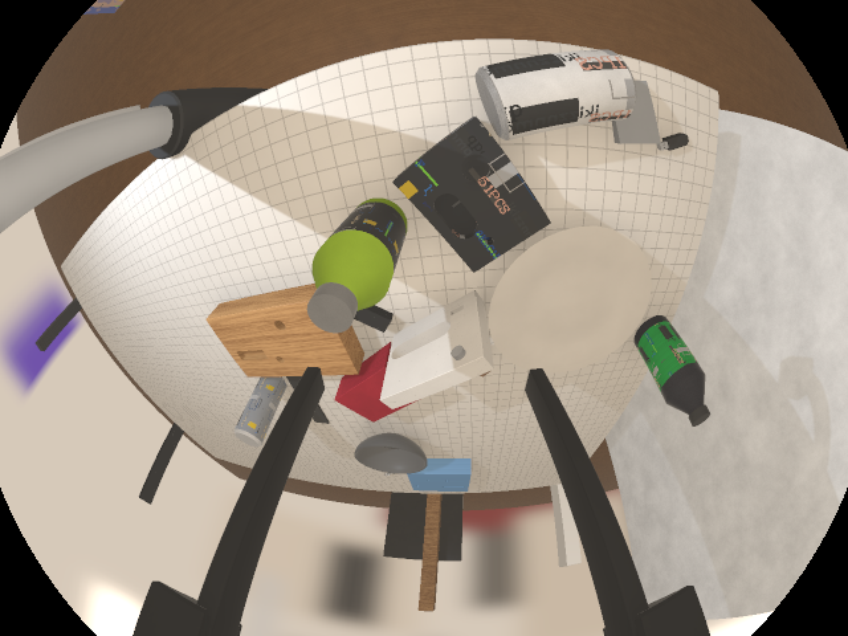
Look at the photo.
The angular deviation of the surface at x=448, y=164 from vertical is 90°.
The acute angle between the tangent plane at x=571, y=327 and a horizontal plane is 0°.
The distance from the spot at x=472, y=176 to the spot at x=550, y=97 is 95 millimetres.
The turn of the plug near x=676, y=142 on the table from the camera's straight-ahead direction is 54°.
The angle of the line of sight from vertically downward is 39°.
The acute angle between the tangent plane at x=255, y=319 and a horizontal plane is 0°.
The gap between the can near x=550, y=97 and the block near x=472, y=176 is 5 millimetres.
